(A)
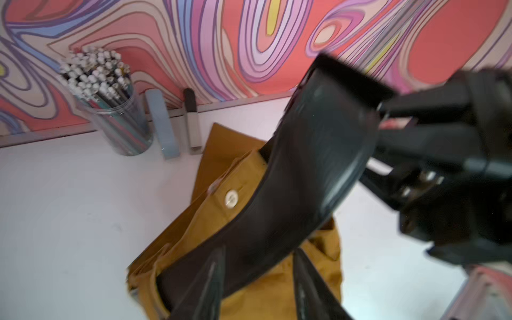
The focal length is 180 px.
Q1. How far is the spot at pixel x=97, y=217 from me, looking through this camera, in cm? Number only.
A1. 33.7

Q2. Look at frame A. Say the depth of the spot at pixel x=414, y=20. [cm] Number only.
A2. 55.9

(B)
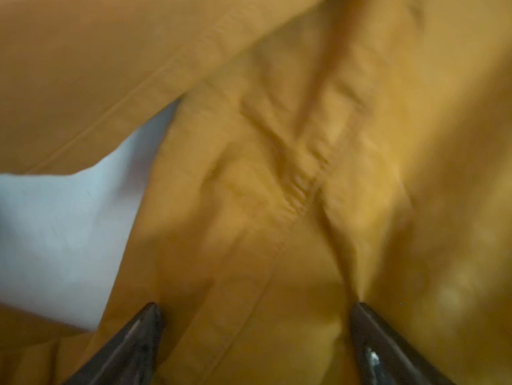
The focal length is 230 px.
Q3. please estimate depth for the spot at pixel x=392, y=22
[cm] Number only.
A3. 9.0

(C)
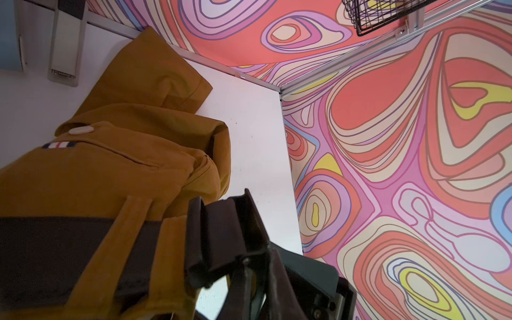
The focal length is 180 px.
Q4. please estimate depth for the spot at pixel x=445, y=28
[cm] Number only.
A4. 48.5

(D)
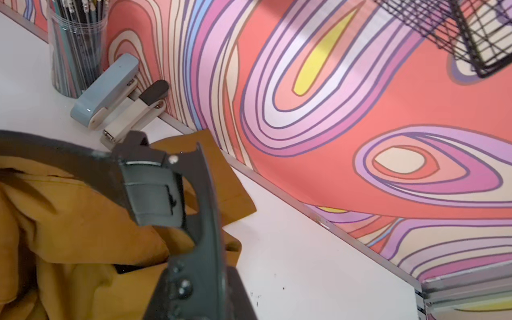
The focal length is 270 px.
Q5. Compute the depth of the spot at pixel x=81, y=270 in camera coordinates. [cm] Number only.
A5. 27.5

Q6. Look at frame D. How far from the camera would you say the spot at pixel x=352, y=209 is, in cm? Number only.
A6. 58.9

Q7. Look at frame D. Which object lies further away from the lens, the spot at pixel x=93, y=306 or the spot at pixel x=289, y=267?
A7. spot at pixel x=289, y=267

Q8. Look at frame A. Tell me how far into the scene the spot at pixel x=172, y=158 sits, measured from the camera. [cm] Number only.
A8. 41.1

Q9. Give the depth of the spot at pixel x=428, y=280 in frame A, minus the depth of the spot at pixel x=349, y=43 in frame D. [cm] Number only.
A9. 9.7

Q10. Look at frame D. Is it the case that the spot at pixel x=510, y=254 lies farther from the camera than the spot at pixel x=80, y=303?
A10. yes

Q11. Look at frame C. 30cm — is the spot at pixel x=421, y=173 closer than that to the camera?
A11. no

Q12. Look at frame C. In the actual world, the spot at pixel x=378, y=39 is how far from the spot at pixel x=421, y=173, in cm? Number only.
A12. 40.5

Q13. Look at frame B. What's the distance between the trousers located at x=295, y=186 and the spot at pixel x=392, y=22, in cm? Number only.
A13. 7.3

